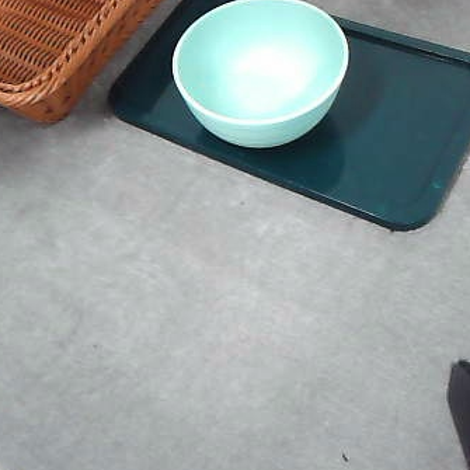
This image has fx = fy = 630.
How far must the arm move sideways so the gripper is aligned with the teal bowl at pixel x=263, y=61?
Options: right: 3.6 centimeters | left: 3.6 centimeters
right: 3.6 centimeters
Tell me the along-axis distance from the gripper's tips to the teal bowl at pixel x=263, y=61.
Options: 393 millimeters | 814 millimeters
393 millimeters
